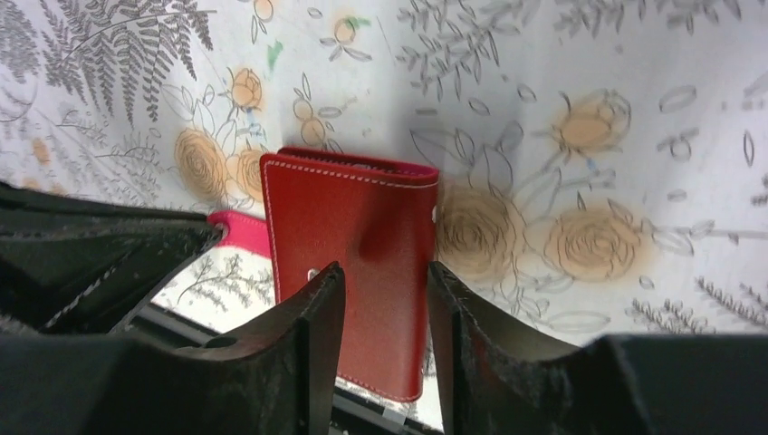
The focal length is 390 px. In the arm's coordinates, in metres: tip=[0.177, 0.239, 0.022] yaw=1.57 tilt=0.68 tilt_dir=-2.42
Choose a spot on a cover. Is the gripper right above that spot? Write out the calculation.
Cover: pixel (358, 231)
Where the gripper would land: (388, 267)
Error right in the picture ≈ -0.012 m
Error up in the picture ≈ 0.013 m
Picture right, in the arm's axes = (cos(yaw), sin(yaw)) = (cos(1.57), sin(1.57)) = (0.001, 1.000)
Picture up, in the arm's axes = (-sin(yaw), cos(yaw)) = (-1.000, 0.001)
Move = error right * picture right + error up * picture up = -0.012 * (0.001, 1.000) + 0.013 * (-1.000, 0.001) = (-0.013, -0.012) m
Goal = tip + move = (0.177, 0.239) + (-0.013, -0.012) = (0.164, 0.227) m
Distance to move = sqrt((-0.013)^2 + (-0.012)^2) = 0.018 m
Lined up (within 0.02 m)? 0.018 < 0.02, so yes
